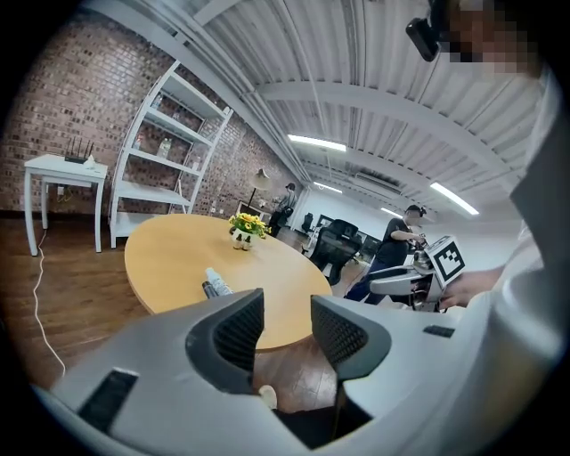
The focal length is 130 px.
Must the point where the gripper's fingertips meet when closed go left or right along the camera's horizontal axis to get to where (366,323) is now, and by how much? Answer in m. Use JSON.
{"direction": "right", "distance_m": 0.033}

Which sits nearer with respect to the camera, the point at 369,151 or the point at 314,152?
the point at 369,151

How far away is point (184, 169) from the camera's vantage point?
132.4cm

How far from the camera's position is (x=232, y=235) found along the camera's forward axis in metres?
0.817

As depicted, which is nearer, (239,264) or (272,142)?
(239,264)

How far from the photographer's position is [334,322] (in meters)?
0.073

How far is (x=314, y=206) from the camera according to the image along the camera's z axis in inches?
210.22

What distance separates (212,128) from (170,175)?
108.5cm

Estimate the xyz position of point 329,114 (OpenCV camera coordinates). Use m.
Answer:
(0.795, -2.128, 2.107)

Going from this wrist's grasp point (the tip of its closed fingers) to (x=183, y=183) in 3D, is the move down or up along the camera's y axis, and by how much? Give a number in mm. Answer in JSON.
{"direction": "up", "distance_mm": 742}

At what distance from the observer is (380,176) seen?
346.0 centimetres

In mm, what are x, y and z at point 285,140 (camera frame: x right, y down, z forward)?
(-61, -2153, 3104)

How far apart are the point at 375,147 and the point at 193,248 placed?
3.505 metres

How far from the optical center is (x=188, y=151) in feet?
5.579

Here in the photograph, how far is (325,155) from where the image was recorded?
151.60 inches

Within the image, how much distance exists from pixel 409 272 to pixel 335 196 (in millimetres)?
5253

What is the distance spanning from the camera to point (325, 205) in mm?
5215

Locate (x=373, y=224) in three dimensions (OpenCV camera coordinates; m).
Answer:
(3.287, 0.013, 4.655)

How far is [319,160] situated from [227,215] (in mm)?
3528

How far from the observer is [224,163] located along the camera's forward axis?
8.083 ft

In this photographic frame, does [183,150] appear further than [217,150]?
No

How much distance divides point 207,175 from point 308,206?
3957mm

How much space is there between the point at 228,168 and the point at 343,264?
2764mm

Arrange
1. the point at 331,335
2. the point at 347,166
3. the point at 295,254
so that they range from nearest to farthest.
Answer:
the point at 331,335 → the point at 295,254 → the point at 347,166

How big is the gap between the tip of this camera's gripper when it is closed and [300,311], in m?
0.386

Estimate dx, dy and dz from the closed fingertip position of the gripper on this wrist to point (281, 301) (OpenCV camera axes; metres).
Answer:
(-0.028, 0.213, 0.317)

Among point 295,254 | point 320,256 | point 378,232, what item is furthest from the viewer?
point 378,232
